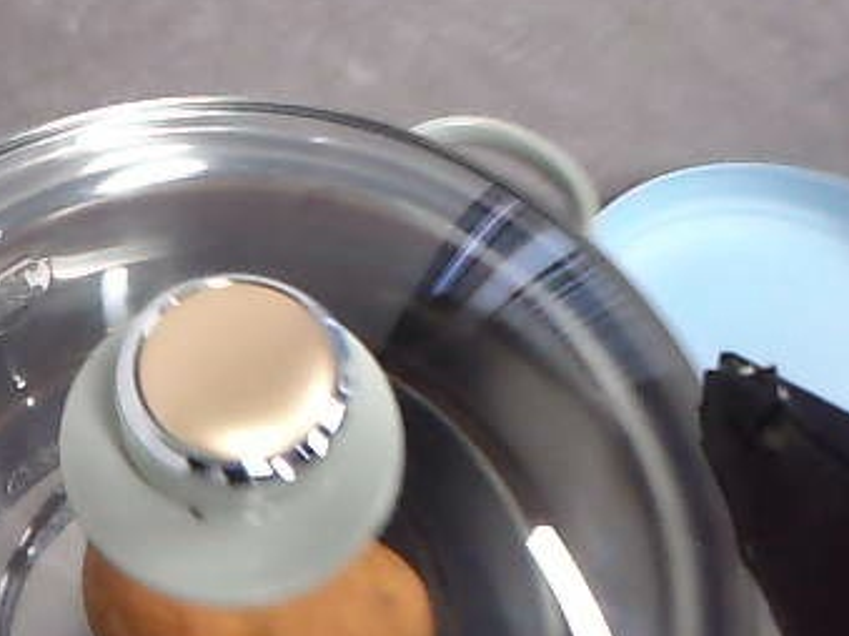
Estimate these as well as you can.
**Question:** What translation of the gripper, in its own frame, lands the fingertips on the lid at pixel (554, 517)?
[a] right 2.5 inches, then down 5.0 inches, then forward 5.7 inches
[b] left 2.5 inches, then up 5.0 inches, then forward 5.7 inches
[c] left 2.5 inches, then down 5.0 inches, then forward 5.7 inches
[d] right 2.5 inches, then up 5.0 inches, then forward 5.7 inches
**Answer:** a

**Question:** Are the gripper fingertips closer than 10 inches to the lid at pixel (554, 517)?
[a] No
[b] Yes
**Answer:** b

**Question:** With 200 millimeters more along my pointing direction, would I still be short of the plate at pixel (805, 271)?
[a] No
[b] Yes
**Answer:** b

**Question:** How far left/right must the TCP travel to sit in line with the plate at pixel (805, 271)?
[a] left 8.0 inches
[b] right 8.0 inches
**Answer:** b

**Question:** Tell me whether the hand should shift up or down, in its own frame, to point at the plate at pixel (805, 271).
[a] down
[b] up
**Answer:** a

